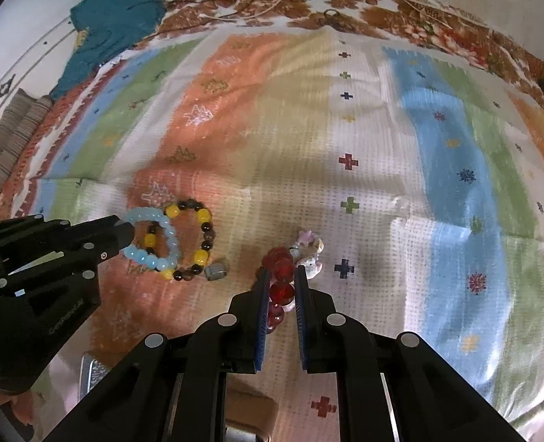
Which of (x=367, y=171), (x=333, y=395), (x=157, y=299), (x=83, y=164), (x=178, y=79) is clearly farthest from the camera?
(x=178, y=79)

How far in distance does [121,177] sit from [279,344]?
246mm

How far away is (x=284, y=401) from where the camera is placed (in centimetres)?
14.7

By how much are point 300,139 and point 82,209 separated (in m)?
0.285

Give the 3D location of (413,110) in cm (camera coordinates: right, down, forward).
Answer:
(18.9, -15.0, 25.4)

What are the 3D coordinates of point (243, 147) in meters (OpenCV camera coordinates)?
(-0.032, -0.080, 0.249)

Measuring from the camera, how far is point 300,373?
0.155 m

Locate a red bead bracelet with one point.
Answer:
(282, 292)

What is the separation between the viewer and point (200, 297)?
0.628 ft

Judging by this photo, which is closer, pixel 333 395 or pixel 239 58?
pixel 333 395

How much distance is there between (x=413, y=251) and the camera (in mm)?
179

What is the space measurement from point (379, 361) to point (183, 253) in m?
0.188

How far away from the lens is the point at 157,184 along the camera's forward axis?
0.234m

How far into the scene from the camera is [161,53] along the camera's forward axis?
0.402 m

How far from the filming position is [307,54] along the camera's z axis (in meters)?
0.317

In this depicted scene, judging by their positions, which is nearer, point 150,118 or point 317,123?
point 317,123

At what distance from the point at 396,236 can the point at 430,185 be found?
0.254ft

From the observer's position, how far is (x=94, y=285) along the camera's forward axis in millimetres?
86
